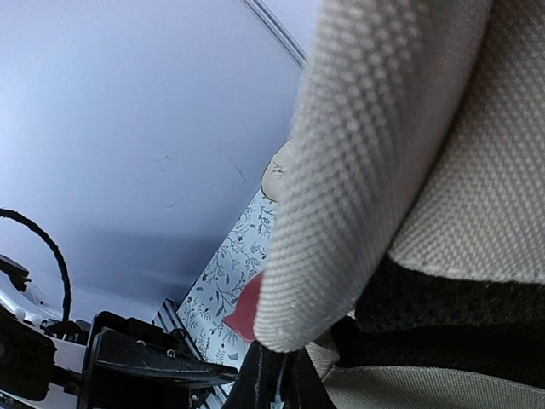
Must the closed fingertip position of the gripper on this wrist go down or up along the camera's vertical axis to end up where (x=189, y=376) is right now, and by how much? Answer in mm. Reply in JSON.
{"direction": "down", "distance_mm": 26}

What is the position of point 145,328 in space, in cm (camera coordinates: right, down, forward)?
(-8.5, 8.2, 16.6)

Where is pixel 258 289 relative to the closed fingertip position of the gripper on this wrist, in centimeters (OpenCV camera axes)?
(-2.7, 9.0, 37.3)

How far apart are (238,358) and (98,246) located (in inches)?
15.50

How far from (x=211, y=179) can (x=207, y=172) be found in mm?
21

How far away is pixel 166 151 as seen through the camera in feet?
2.020

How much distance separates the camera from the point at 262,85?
71.5cm

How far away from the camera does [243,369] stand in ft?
0.239

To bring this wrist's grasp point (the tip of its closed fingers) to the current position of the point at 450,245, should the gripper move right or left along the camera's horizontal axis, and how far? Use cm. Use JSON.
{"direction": "right", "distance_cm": 3.7}

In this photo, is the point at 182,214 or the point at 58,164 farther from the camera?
the point at 182,214

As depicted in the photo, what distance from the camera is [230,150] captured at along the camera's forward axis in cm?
70.6

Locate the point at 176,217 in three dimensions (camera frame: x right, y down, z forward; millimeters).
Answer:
(-231, 35, 663)

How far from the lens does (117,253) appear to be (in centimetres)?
59.3

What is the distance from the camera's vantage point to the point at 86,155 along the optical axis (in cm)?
51.6

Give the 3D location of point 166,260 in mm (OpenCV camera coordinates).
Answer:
(-262, 139, 667)

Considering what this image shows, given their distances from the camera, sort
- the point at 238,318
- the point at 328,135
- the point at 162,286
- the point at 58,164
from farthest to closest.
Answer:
the point at 162,286 → the point at 58,164 → the point at 238,318 → the point at 328,135

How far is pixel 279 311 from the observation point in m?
0.062

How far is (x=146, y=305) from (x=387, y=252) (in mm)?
730

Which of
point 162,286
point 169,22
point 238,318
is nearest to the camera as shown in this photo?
point 238,318

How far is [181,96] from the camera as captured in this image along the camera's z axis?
60.8cm

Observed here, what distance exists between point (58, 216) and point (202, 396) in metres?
0.462

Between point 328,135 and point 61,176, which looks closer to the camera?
point 328,135

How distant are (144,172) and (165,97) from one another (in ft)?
0.569

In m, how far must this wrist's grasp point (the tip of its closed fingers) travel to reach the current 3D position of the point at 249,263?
0.468

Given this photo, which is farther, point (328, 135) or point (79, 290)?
point (79, 290)

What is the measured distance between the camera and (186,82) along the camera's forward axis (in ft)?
1.980

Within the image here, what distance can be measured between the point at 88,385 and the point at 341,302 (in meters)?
0.142
